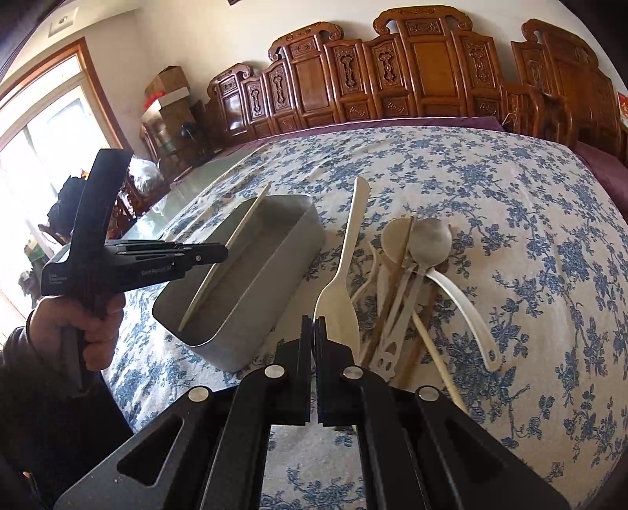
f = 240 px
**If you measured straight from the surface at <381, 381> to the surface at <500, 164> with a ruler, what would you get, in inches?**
17.4 in

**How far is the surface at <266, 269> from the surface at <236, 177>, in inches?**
19.7 in

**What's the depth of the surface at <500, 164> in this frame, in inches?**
12.0 in

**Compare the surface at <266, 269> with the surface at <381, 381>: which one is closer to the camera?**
The surface at <381, 381>

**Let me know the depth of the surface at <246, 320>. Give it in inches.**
7.6 in

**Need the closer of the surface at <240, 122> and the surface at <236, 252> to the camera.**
The surface at <236, 252>

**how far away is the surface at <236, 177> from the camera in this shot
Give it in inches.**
24.0 in

